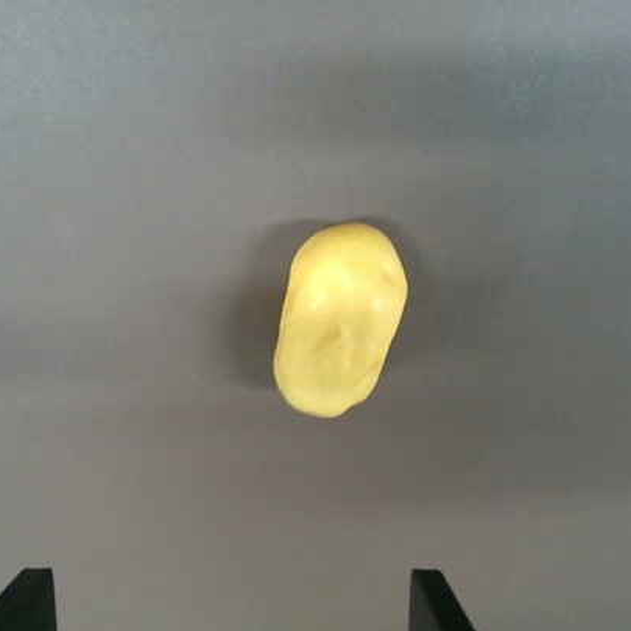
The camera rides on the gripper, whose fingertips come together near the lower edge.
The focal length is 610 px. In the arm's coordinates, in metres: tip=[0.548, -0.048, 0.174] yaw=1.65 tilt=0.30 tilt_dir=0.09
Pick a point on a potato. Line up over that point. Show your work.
Potato: at (338, 317)
Where the gripper would land: (249, 370)
Gap right in the picture: about 0.042 m
Gap up in the picture: about 0.044 m
Picture right, in the arm's axes = (cos(yaw), sin(yaw)) = (cos(1.65), sin(1.65)) = (-0.079, 0.997)
Picture up, in the arm's axes = (-sin(yaw), cos(yaw)) = (-0.997, -0.079)
Move = gap right * picture right + gap up * picture up = 0.042 * (-0.079, 0.997) + 0.044 * (-0.997, -0.079) = (-0.047, 0.038) m
New position = tip + move = (0.548, -0.048) + (-0.047, 0.038) = (0.501, -0.010) m
Length of the move = sqrt((-0.047)^2 + 0.038^2) = 0.060 m
Lined up to begin with (within 0.02 m)? 0.060 >= 0.02, so no
